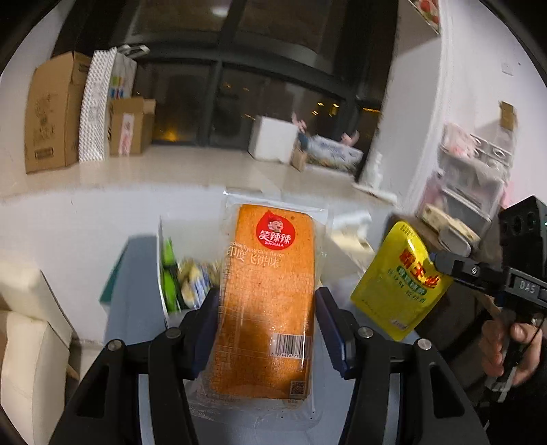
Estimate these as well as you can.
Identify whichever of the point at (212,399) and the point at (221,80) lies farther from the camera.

the point at (221,80)

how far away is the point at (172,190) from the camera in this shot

about 0.423 m

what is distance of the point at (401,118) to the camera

about 0.670 m

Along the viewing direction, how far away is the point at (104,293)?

about 0.475 m

